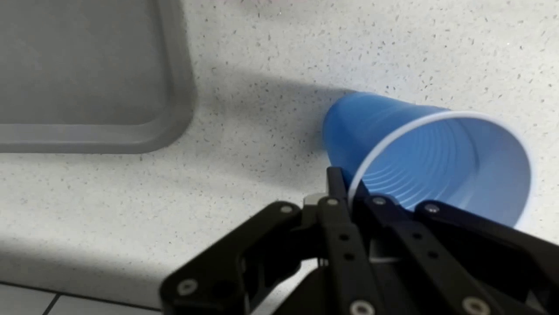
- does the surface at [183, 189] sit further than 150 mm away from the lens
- Yes.
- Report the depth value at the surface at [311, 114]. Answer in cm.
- 26.3 cm.
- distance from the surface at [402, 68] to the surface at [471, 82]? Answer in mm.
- Somewhere around 54 mm.
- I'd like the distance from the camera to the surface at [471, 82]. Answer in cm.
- Around 24.4 cm.
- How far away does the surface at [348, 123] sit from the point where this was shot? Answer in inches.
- Estimated at 7.4 in.
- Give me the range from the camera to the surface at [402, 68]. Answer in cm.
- Roughly 24.1 cm from the viewpoint.
